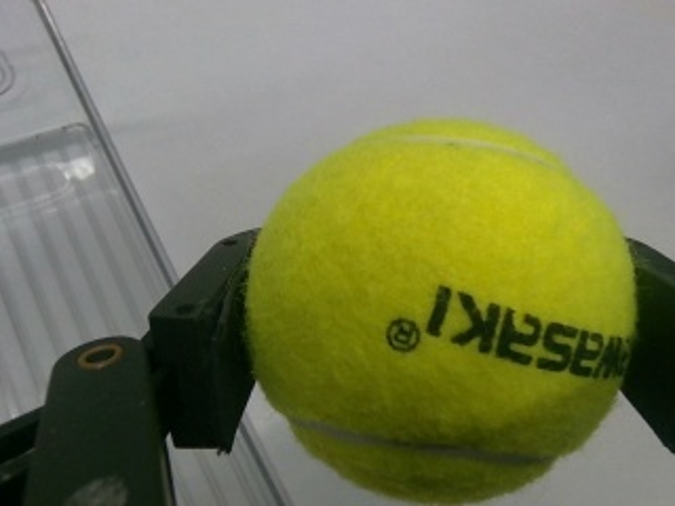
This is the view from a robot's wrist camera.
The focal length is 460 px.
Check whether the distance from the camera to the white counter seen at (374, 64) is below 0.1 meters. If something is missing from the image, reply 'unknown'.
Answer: no
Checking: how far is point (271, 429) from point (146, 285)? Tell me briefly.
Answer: Roughly 0.086 meters.
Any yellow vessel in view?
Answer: no
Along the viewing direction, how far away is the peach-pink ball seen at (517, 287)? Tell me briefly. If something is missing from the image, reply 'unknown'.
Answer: unknown
